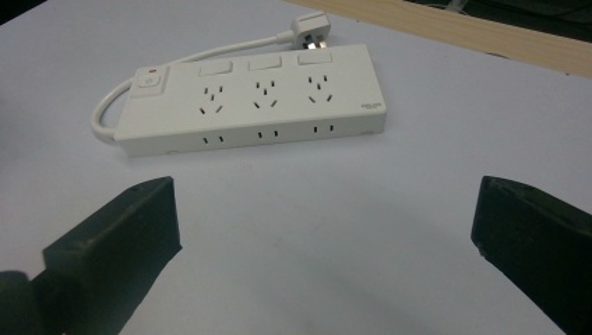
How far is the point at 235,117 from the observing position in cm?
23.6

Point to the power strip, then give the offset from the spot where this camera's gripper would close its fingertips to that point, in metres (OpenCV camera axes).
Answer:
[256, 95], offset (-0.041, -0.065, 0.135)

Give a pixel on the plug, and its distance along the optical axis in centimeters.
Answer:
[310,28], 28.3 centimeters

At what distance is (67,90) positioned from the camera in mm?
313

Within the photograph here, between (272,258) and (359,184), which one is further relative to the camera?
(359,184)

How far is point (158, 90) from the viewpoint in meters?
0.26

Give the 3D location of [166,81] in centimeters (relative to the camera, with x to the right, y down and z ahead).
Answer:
(-11.3, -7.5, 26.6)

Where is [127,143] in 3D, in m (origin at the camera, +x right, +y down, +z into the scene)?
(-0.132, -0.019, 0.238)

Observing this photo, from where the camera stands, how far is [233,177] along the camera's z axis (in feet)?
0.77

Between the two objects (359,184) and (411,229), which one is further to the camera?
(359,184)

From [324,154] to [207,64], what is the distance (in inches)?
5.34

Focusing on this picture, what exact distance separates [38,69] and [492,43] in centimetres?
50.4

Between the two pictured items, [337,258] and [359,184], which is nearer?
[337,258]

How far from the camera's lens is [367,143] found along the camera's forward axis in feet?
0.79

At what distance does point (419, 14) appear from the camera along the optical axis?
1.217ft

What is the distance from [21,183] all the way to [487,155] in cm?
37.3

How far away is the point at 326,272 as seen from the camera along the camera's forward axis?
0.19 metres

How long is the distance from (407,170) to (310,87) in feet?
0.33

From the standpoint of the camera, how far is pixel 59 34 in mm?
376
